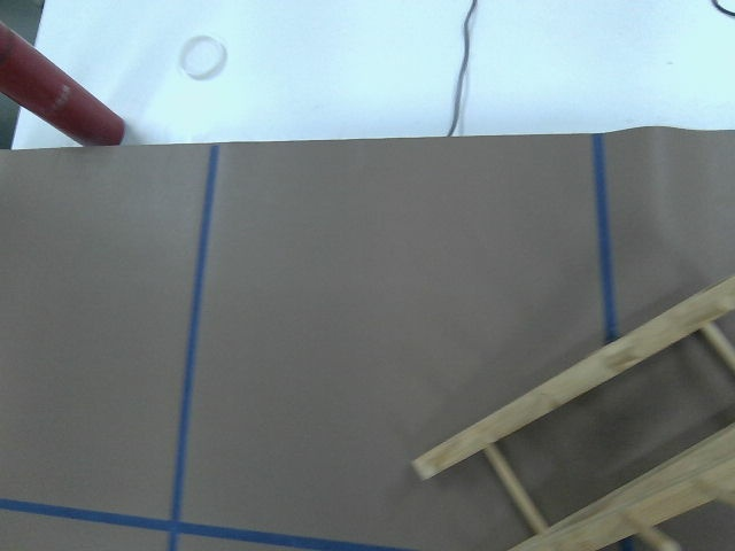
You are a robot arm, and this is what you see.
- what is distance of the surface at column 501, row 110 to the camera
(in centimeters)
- around 64.1 centimeters
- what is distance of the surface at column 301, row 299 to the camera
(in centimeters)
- around 52.9 centimeters
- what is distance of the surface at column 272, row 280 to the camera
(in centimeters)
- around 54.0 centimeters
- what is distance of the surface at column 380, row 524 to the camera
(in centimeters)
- around 46.5 centimeters
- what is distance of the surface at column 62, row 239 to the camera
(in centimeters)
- around 60.2 centimeters
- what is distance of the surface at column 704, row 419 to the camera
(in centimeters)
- around 43.2 centimeters
